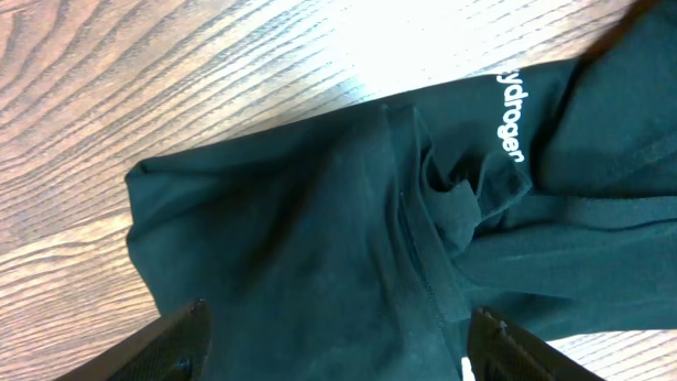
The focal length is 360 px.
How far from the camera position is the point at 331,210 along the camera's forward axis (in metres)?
0.196

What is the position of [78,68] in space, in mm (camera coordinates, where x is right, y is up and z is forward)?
(-148, 70, 204)

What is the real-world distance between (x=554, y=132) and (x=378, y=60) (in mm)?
105

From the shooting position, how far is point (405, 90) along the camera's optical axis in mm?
206

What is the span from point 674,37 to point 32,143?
353 millimetres

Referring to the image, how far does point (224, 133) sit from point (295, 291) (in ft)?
0.333

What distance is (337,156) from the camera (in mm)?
192

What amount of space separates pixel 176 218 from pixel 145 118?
0.062 m

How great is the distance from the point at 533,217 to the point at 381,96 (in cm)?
11.0

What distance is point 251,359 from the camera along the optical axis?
212 mm

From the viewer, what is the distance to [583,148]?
0.188 m

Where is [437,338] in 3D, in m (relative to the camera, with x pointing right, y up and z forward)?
(0.057, -0.085, 0.203)

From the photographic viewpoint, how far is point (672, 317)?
200 millimetres

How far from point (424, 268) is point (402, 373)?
0.069 metres

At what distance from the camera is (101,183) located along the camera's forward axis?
8.65 inches

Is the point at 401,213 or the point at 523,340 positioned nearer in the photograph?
the point at 523,340

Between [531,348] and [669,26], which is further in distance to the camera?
[669,26]

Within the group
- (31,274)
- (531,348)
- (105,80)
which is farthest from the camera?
(31,274)

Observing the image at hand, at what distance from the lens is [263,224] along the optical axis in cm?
21.2

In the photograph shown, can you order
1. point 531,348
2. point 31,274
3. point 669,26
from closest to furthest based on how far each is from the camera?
point 531,348 < point 669,26 < point 31,274

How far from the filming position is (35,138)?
8.41 inches

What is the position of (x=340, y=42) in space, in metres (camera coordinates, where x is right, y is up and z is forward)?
(0.001, 0.083, 0.200)

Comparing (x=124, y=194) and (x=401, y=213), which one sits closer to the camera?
(x=401, y=213)
